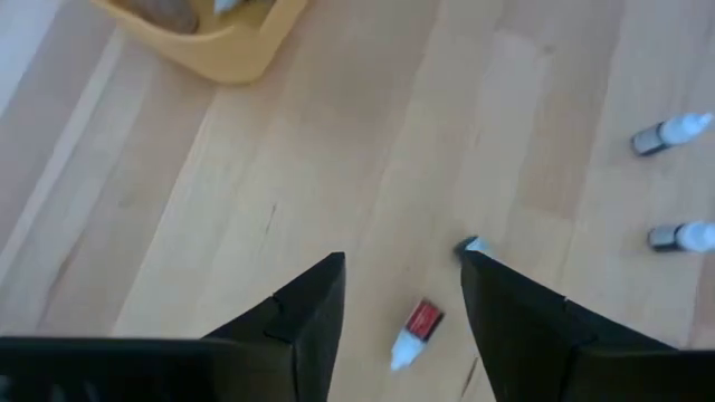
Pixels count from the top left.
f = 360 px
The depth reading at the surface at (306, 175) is 26.2 centimeters.
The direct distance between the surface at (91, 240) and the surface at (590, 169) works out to 36.4 centimeters.
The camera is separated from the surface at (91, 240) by 25.0 centimeters.
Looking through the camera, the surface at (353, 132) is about 26.8 centimeters away.
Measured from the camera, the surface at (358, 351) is 24.2 centimeters away.
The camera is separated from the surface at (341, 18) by 28.4 centimeters.
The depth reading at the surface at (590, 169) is 26.8 centimeters.
